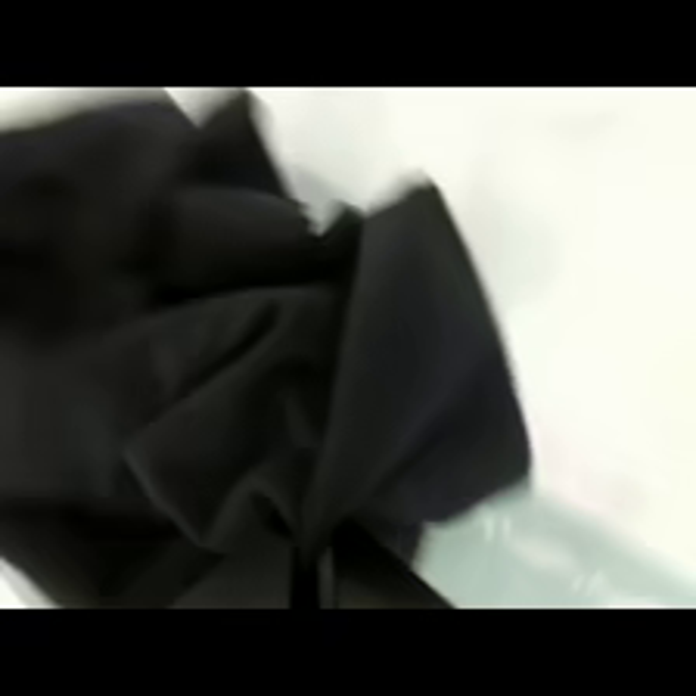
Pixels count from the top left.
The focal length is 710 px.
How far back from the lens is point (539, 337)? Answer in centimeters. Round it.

Approx. 24 centimeters.

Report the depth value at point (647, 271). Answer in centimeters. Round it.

Approx. 21 centimeters.

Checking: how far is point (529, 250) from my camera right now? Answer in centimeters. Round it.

Approx. 23 centimeters.

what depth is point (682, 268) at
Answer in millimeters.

Approx. 205 millimeters.

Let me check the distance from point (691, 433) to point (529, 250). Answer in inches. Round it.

Approx. 3 inches.

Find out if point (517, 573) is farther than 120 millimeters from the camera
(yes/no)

Yes.

